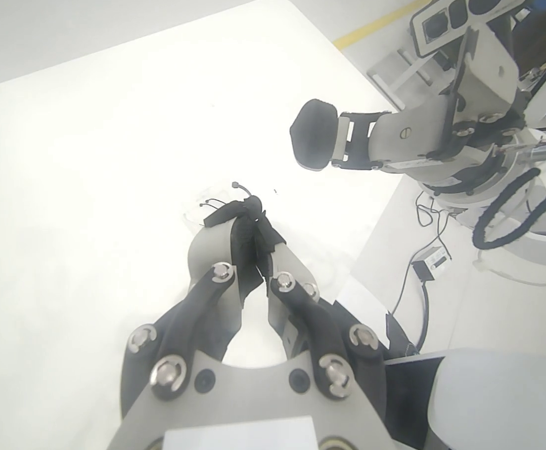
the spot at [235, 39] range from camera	20 in.
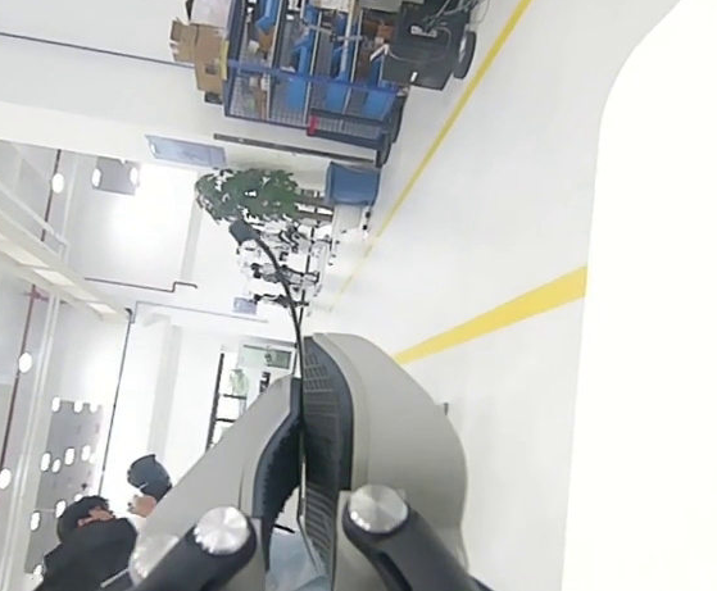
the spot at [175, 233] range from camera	283 in.
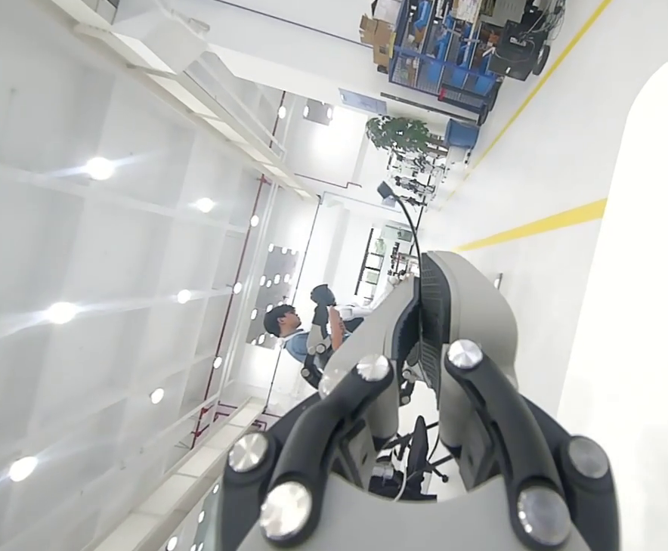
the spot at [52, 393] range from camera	194 in.
